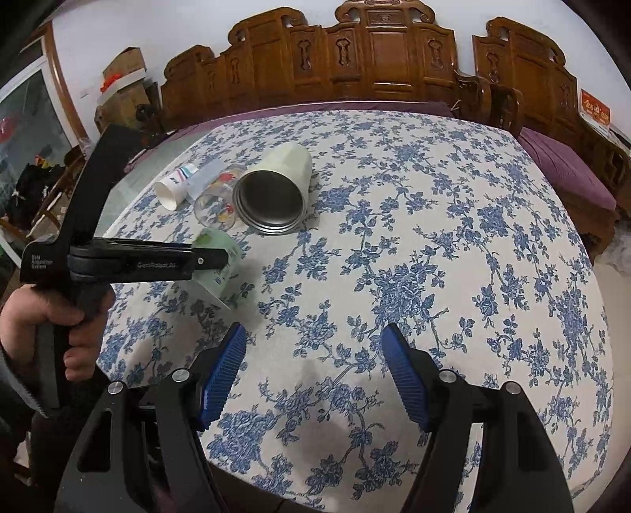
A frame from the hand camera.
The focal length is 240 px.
What is the direct line distance between the flowered tablecloth near (434, 220) and the cup near (214, 285)? Tell me briefly.

Somewhere around 263 millimeters.

quick q: point (172, 131) under 700 millimeters from the cam?

no

Which has the larger distance to the camera, the cup near (214, 285) or the flowered tablecloth near (434, 220)? Answer in a sentence.

The flowered tablecloth is more distant.

Please tell me the depth of point (359, 177) as seen from the camera. Tell me briefly.

About 361 millimeters from the camera.

Does point (362, 470) appear closer to the camera than point (301, 436) in this picture?

yes

Work out how far point (146, 117) is from point (359, 177). Tell me briefly.

Somewhere around 1950 millimeters.

